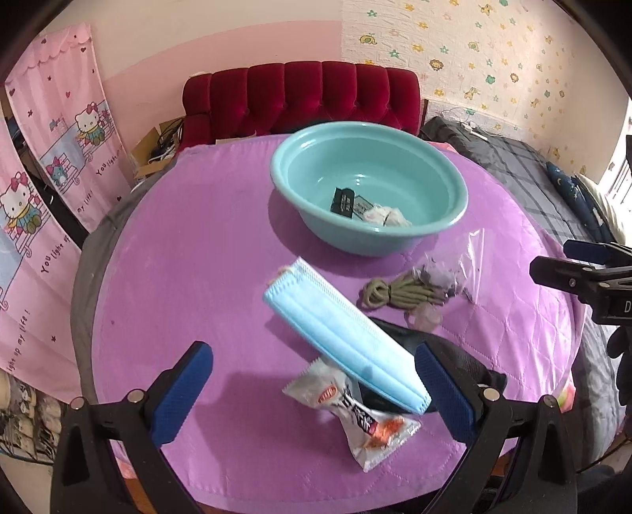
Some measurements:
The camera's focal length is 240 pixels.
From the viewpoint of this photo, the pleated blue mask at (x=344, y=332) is 190 mm away.
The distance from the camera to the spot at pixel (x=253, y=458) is 189 mm.
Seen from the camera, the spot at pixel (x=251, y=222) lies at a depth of 357 mm.
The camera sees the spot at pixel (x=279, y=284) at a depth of 194 mm.
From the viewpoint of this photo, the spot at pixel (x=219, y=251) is 327 mm away.
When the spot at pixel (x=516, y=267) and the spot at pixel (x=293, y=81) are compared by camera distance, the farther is the spot at pixel (x=293, y=81).
